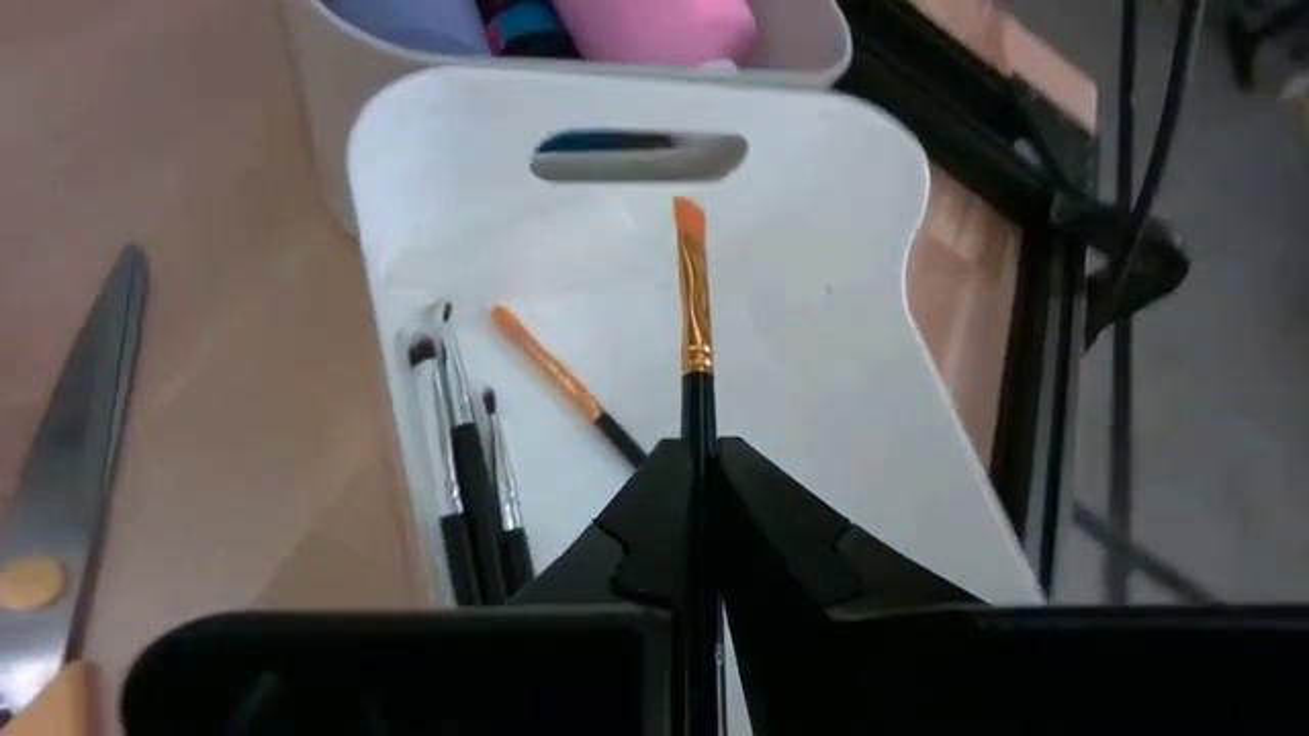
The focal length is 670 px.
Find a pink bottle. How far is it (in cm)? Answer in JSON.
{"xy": [628, 43], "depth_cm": 18.9}
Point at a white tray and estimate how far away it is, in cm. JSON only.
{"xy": [483, 236], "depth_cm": 16.5}
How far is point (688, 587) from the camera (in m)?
0.064
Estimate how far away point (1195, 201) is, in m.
2.364
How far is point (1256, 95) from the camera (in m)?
3.081
